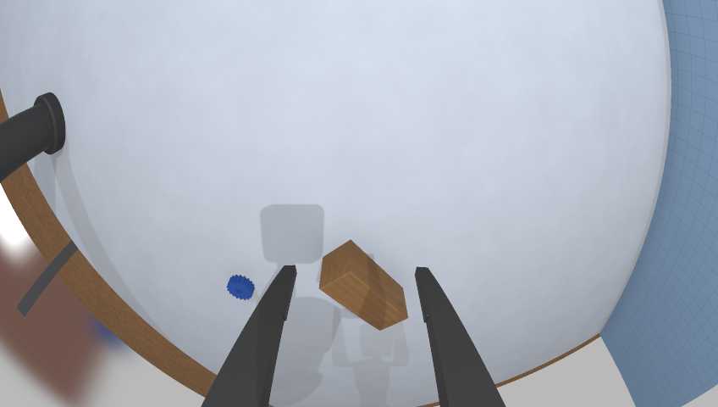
Along the gripper's forward direction, how far do the fingertips have left to the block? (in cm) Leave out the unit. 6.6
Along the gripper's forward direction, how far do the fingertips have left to the gear? (in cm) Leave out the unit. 9.9
Along the gripper's forward direction, how far do the fingertips have left to the spot at (268, 184)? (in cm) Leave out the unit. 11.6
Along the gripper's forward direction, how far do the fingertips have left to the spot at (436, 8)? (in cm) Leave out the unit. 12.1
Along the gripper's forward direction, how far do the fingertips have left to the spot at (447, 256)? (in cm) Leave out the unit. 11.8
